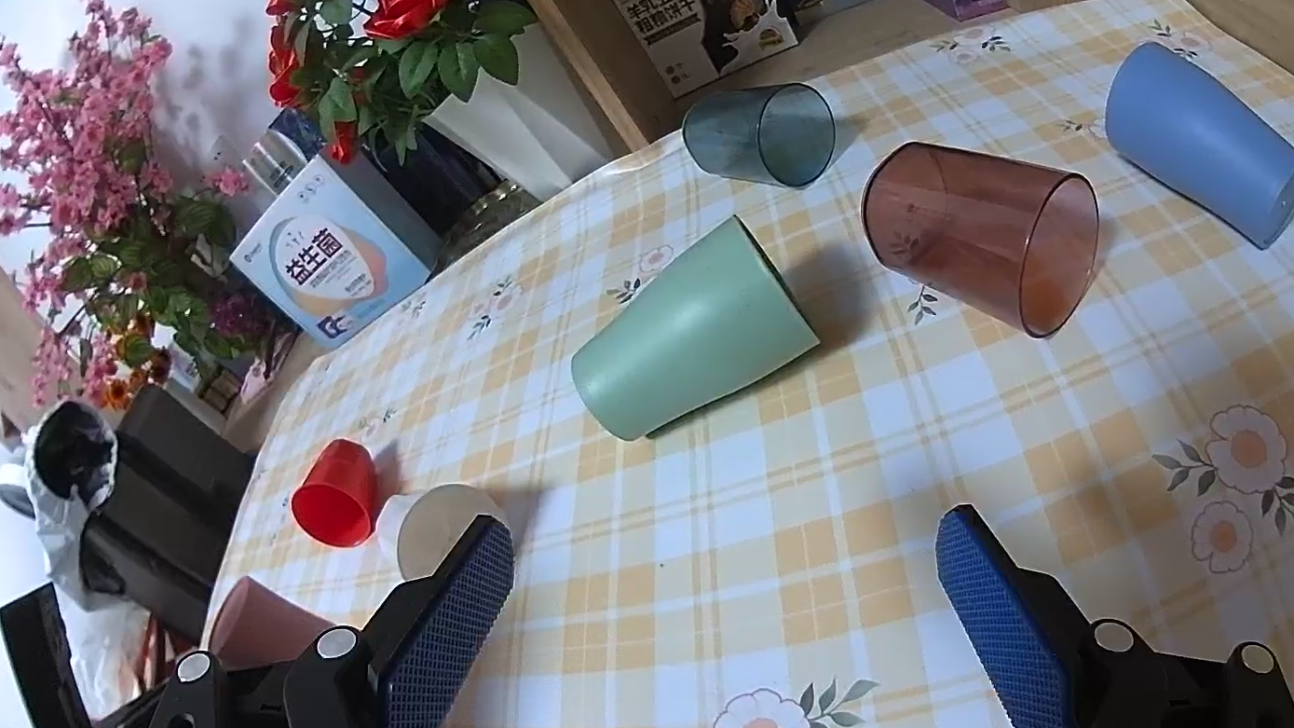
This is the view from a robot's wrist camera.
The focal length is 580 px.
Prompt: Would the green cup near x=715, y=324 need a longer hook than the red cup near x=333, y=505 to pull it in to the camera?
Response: no

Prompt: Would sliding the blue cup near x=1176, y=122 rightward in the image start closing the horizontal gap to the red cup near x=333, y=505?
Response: no

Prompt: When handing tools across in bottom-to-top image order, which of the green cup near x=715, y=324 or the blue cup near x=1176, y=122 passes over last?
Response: the blue cup

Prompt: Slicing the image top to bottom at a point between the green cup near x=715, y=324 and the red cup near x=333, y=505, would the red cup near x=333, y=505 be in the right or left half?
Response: left

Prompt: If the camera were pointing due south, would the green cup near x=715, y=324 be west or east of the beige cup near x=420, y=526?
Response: west

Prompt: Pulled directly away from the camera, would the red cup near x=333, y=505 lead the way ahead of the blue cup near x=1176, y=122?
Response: yes

